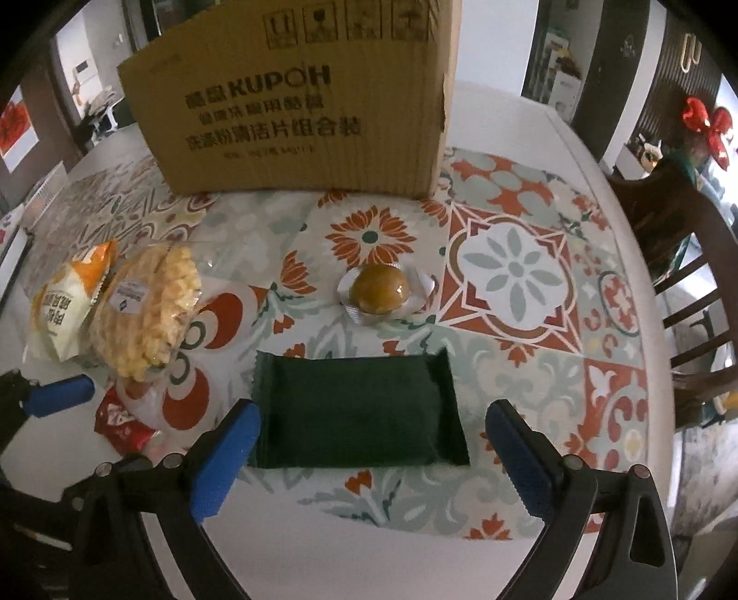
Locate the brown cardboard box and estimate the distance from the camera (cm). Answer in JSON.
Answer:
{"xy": [300, 105], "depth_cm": 12.4}

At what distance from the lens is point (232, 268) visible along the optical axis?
15.9 cm

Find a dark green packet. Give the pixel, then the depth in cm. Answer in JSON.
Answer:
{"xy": [357, 411], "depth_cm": 11.2}

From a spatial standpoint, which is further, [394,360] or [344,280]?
[344,280]

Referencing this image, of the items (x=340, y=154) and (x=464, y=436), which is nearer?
(x=464, y=436)

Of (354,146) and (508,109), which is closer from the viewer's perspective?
(354,146)

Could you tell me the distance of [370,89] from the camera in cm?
11.2

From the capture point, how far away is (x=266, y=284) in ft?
0.50

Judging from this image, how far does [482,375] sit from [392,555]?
9.2cm

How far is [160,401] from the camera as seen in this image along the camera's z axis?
120 millimetres

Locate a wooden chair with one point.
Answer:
(717, 248)

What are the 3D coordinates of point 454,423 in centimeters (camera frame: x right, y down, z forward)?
(3.2, 4.3, 10.6)

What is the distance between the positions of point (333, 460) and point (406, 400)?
0.129 feet

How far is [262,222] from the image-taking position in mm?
177

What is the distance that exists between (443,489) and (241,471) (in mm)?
90

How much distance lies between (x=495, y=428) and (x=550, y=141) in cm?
34.6

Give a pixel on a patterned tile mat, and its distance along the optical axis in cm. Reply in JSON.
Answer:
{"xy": [511, 272], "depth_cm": 15.4}

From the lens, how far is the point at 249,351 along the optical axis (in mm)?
134

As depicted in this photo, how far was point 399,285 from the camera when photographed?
0.444 feet

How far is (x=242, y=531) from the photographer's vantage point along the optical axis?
3.62 inches

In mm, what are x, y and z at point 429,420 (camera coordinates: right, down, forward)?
(22, 41, 108)
